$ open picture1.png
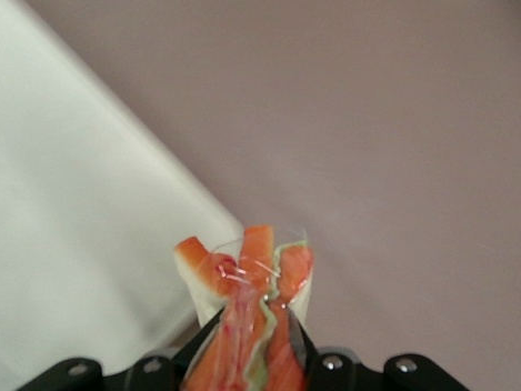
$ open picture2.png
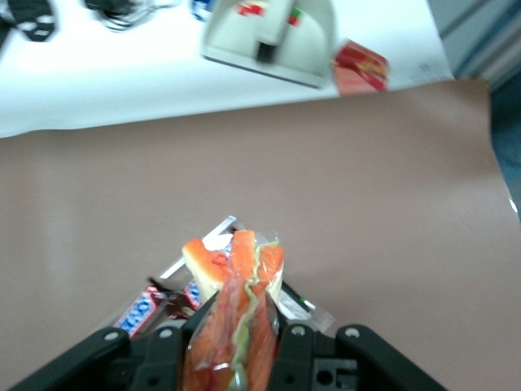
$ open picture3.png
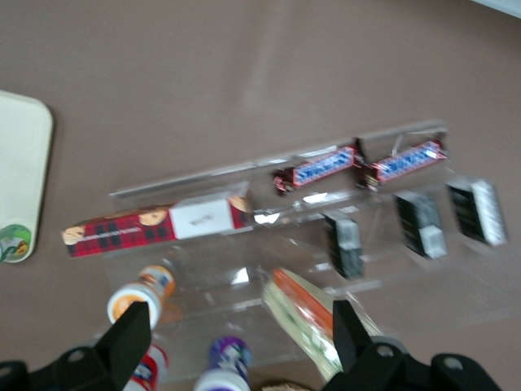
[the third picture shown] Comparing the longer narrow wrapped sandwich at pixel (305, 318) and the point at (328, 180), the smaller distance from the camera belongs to the longer narrow wrapped sandwich at pixel (305, 318).
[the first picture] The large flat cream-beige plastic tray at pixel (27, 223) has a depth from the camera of 0.363 m.
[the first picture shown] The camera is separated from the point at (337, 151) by 0.378 m.
